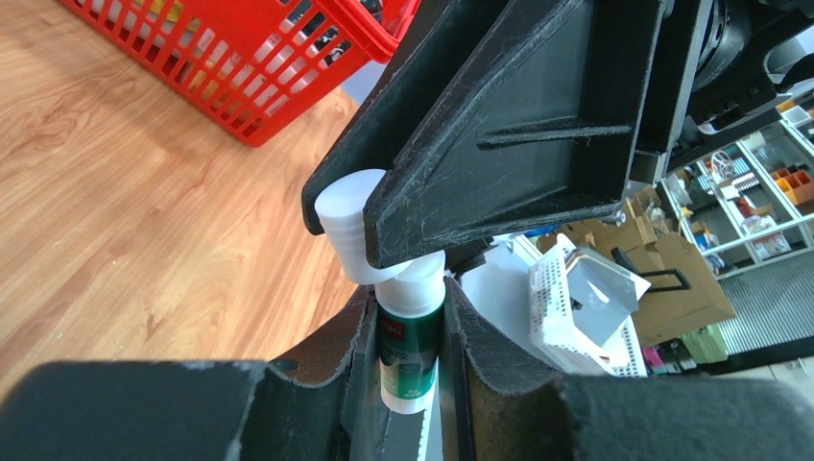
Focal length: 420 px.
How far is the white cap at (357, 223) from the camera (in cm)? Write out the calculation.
Actual size ~ 2.6 cm
Endpoints: (345, 176), (374, 282)
Size in pixels = sqrt((374 - 345)**2 + (282 - 176)**2) = 110 px
Distance from the camera = focal length * actual size / size in pixels = 420 * 2.6 / 110 = 9.9 cm
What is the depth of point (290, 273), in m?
0.48
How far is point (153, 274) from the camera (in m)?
0.37
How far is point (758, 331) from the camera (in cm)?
351.6
